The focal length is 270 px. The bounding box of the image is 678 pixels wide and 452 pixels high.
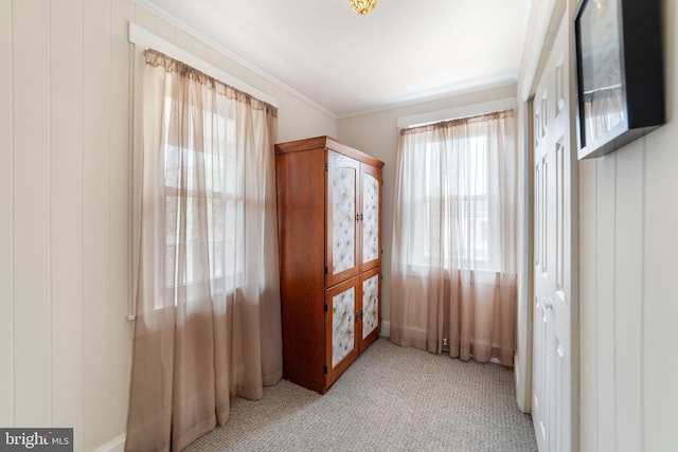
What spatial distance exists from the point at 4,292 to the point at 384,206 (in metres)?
2.97

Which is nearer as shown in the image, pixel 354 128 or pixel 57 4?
pixel 57 4

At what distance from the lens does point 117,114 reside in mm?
1541

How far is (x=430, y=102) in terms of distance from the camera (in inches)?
118

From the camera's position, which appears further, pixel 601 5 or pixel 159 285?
pixel 159 285

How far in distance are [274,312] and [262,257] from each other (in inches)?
19.4

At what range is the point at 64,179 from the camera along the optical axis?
1361 mm

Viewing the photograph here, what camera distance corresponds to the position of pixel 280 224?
2.43 metres

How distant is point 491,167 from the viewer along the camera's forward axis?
2.65 metres

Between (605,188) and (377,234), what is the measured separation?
8.07 ft

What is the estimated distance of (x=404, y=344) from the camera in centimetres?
306

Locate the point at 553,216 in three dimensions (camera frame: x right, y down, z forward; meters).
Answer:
(1.01, -0.04, 1.28)

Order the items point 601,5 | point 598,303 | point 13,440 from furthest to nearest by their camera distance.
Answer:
point 13,440 > point 598,303 > point 601,5

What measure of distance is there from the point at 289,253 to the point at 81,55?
174cm

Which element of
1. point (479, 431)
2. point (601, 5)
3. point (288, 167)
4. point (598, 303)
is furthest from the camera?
point (288, 167)

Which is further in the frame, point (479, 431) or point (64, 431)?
point (479, 431)

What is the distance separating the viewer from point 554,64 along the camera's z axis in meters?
1.26

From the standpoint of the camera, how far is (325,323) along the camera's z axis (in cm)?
222

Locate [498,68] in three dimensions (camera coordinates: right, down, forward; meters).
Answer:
(1.40, -1.39, 2.40)

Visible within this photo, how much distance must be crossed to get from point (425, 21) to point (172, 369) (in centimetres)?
273

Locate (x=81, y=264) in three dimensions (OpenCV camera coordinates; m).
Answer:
(-1.34, 0.20, 1.42)

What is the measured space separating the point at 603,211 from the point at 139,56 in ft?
7.57

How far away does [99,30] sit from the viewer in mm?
1453
